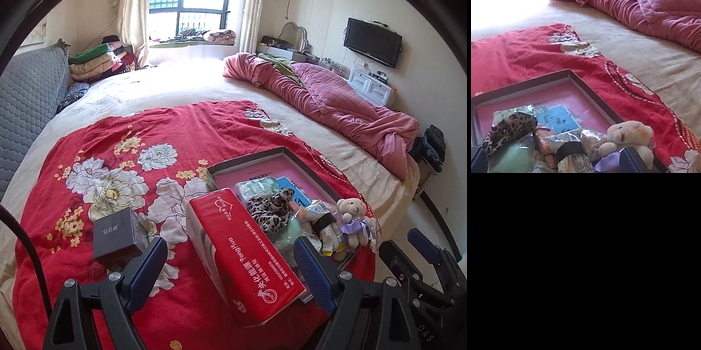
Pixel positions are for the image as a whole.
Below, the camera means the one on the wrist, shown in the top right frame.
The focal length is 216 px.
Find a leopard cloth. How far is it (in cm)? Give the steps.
Position in the image: (511, 129)
Endpoints: (502, 120), (513, 140)
Size in pixels = √((513 - 502)² + (140 - 120)²) = 23 px
Actual size ≈ 3.1 cm
Depth = focal length × actual size / size in pixels = 216 × 3.1 / 23 = 29.1 cm
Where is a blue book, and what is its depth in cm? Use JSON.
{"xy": [560, 115], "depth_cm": 39.4}
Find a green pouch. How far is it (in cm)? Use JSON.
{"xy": [513, 157], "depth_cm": 25.1}
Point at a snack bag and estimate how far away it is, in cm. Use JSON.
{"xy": [579, 171], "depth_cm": 23.7}
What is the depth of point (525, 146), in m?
0.268
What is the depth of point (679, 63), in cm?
51.6
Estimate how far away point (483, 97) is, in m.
0.420
